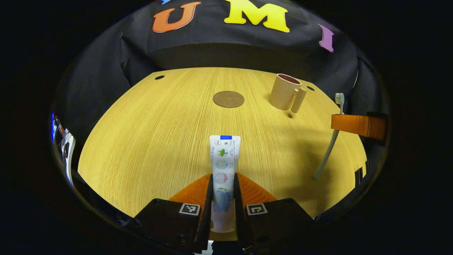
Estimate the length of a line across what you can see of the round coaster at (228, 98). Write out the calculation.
Physical size ~ 8.9 cm
Edge pixels: (212, 99), (244, 99)
Size in pixels = 244 - 212 = 32 px
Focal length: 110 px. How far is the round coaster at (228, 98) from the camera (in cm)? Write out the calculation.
Depth = focal length * physical size / size in pixels = 110 * 8.9 / 32 = 30.6 cm
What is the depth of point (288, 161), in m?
0.184
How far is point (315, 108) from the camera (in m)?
0.320
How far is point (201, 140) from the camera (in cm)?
21.1
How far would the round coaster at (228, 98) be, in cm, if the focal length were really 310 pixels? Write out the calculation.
Depth = focal length * physical size / size in pixels = 310 * 8.9 / 32 = 86.2 cm
